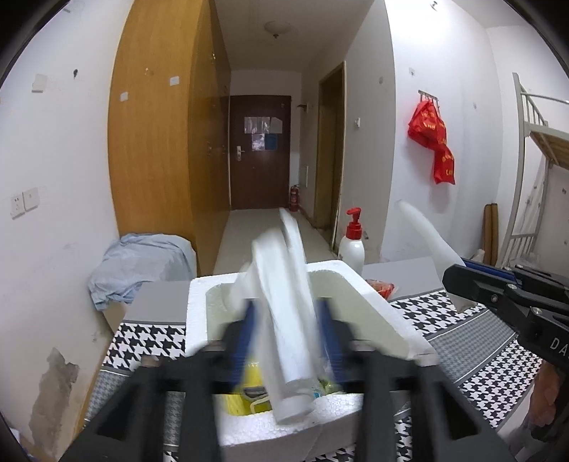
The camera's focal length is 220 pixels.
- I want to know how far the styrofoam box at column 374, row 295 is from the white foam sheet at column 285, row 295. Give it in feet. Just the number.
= 0.4
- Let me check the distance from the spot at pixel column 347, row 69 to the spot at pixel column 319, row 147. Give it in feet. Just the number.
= 3.7
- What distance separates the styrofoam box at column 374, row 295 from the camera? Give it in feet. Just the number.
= 0.6
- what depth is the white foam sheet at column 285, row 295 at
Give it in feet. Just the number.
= 0.4
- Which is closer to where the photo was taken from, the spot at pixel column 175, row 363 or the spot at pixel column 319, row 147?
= spot at pixel column 175, row 363
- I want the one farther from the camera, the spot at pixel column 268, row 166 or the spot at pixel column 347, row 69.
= spot at pixel column 268, row 166
